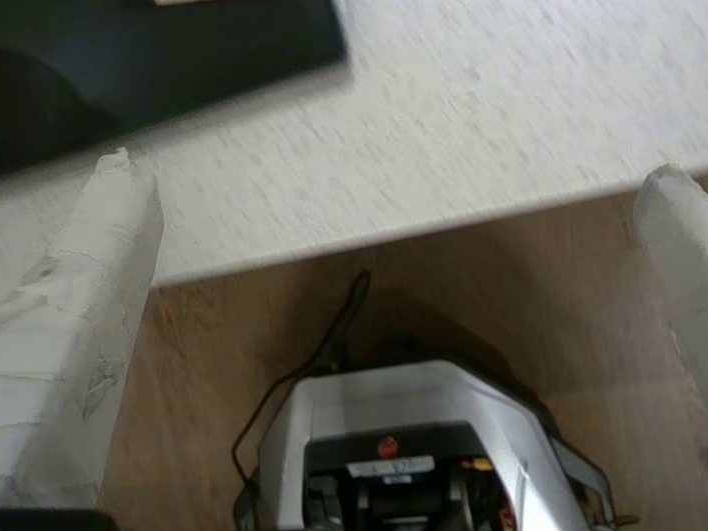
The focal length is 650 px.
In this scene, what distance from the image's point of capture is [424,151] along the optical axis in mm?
291

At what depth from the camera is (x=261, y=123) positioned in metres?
0.308

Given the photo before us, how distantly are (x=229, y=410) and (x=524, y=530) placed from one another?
0.607 m

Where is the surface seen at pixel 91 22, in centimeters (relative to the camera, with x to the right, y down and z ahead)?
(-13.3, -12.3, 31.8)

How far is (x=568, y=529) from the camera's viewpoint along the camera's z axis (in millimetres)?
882

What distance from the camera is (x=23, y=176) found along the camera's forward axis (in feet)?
1.128

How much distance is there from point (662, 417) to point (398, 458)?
0.485m

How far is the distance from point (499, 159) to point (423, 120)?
38 millimetres

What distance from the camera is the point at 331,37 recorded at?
0.294m

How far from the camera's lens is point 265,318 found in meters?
1.208

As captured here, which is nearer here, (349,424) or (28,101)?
(28,101)

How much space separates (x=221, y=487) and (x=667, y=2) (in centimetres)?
124.5

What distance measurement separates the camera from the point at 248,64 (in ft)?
1.006

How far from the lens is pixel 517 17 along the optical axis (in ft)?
0.904

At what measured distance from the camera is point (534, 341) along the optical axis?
1127 millimetres

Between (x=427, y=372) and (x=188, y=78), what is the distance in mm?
675

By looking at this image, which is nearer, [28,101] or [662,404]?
[28,101]

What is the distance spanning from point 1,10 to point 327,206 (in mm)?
204

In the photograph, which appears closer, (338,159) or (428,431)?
(338,159)

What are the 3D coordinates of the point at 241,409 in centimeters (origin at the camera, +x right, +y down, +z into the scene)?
(-21.8, 27.6, 125.8)

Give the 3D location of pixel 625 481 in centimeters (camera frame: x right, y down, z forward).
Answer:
(46.8, 37.3, 113.8)
